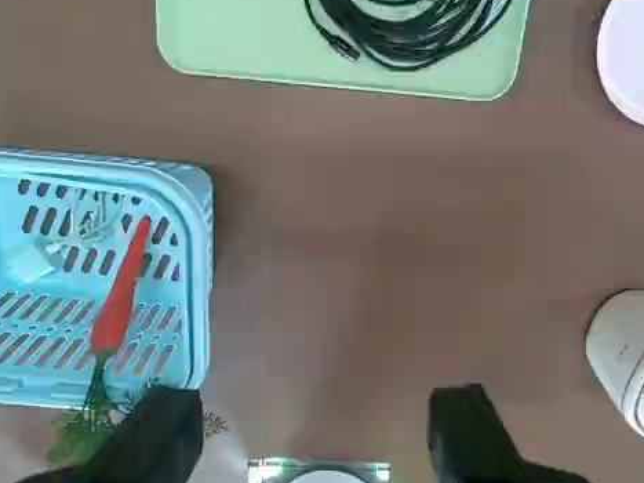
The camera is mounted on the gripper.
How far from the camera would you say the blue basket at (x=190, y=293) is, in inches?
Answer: Approximately 18.3 inches.
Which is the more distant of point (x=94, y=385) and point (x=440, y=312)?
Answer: Point (x=440, y=312).
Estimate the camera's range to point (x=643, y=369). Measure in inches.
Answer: Approximately 20.4 inches.
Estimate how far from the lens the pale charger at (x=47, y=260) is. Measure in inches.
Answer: Approximately 25.0 inches.
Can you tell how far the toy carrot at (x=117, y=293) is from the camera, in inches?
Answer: Approximately 22.6 inches.
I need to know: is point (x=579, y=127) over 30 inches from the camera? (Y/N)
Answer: N.
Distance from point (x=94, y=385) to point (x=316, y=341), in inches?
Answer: Approximately 10.4 inches.
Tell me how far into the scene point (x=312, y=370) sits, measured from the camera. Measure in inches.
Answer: Approximately 27.3 inches.
